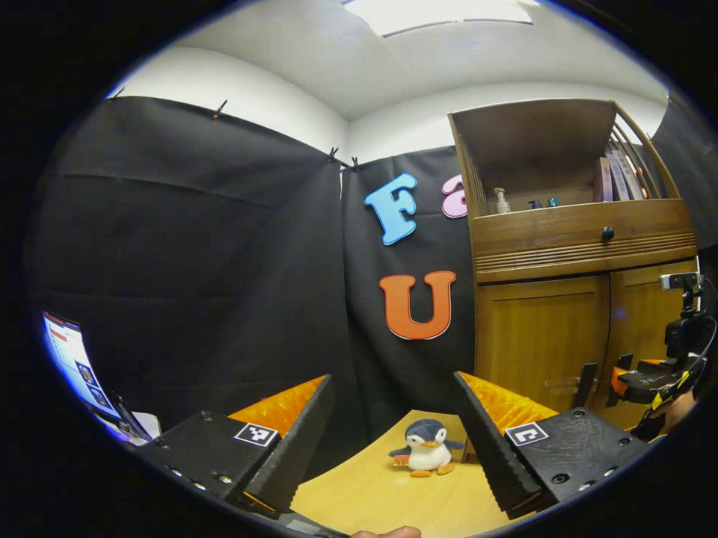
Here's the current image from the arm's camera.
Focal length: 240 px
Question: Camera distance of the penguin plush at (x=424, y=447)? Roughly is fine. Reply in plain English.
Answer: In this image, the depth of the penguin plush at (x=424, y=447) is roughly 377 mm.

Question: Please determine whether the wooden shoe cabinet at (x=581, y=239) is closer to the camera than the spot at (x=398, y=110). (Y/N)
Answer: Y.

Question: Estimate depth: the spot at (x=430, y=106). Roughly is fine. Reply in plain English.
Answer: Along the camera's viewing axis, the spot at (x=430, y=106) is 1499 mm out.

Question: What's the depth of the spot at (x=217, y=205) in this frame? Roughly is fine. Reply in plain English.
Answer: The spot at (x=217, y=205) has a depth from the camera of 633 mm.

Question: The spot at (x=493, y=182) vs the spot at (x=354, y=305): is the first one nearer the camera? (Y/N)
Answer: Y.

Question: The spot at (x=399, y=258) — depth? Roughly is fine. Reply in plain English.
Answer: The camera's distance to the spot at (x=399, y=258) comes out to 945 mm.

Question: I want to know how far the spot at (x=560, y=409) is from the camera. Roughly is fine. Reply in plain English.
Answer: The depth of the spot at (x=560, y=409) is 267 mm.

